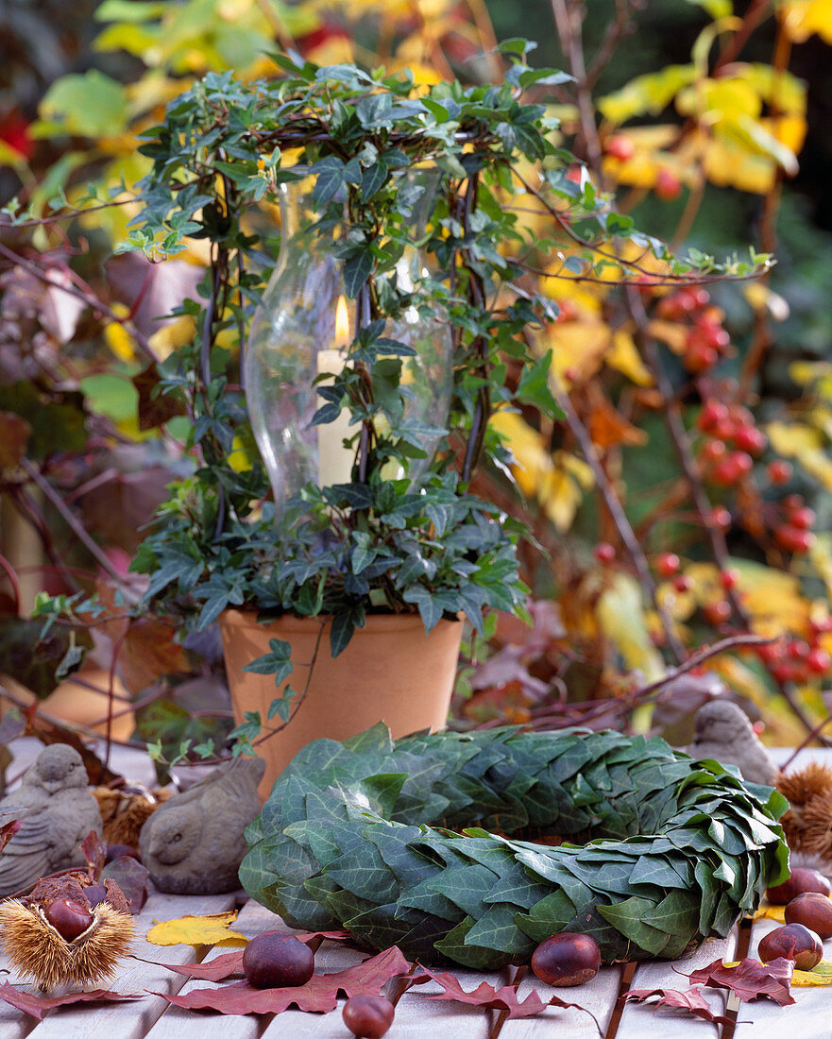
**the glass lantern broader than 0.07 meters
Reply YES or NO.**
YES

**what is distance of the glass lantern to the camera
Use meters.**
0.93

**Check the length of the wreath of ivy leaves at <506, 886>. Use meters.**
0.27

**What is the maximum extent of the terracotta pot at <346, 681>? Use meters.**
0.13

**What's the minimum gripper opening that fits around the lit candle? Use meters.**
0.02

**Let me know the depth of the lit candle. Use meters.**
0.93

